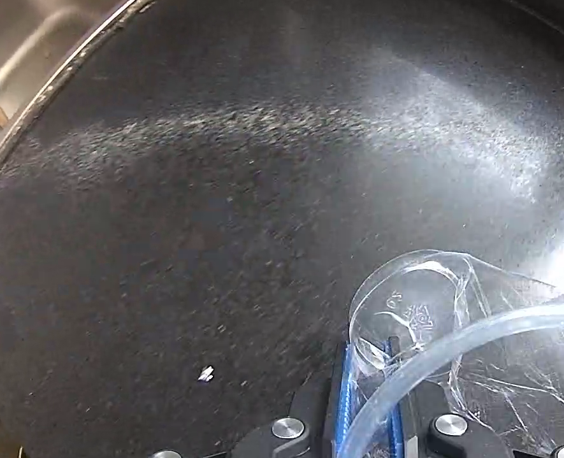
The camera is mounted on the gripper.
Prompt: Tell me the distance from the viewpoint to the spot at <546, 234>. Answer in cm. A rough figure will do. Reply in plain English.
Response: In camera coordinates, the spot at <546, 234> has a depth of 20 cm.

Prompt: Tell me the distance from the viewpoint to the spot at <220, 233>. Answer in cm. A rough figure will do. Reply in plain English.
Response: In camera coordinates, the spot at <220, 233> has a depth of 22 cm.

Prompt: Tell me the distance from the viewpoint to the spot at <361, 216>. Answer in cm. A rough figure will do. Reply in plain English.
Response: In camera coordinates, the spot at <361, 216> has a depth of 22 cm.

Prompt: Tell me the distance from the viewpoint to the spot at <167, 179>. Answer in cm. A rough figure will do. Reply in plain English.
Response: In camera coordinates, the spot at <167, 179> has a depth of 24 cm.

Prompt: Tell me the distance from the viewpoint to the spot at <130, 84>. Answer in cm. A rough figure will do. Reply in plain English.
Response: In camera coordinates, the spot at <130, 84> has a depth of 27 cm.

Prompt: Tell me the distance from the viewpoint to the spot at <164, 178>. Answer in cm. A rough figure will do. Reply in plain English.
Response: In camera coordinates, the spot at <164, 178> has a depth of 24 cm.

